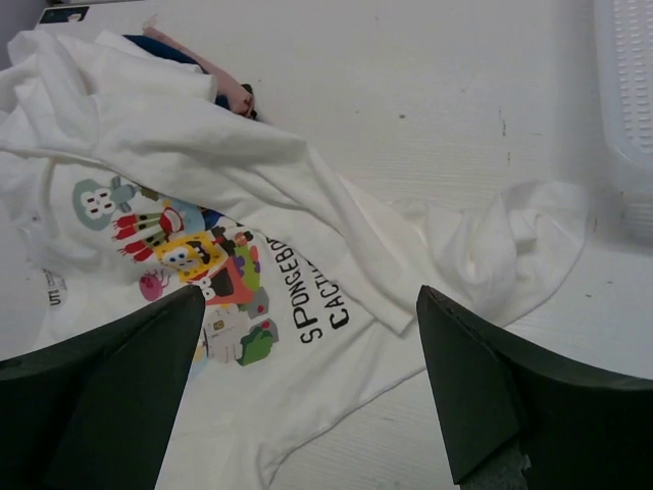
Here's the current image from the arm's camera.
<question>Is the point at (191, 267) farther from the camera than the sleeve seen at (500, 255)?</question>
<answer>yep</answer>
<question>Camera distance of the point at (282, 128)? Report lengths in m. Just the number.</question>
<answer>0.50</answer>
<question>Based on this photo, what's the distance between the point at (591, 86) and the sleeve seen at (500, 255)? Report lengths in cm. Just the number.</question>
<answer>24</answer>
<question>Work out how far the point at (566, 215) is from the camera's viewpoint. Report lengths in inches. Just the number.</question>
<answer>15</answer>
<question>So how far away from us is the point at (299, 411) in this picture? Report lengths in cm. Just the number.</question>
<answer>38</answer>
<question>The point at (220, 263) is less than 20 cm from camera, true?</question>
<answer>nope</answer>
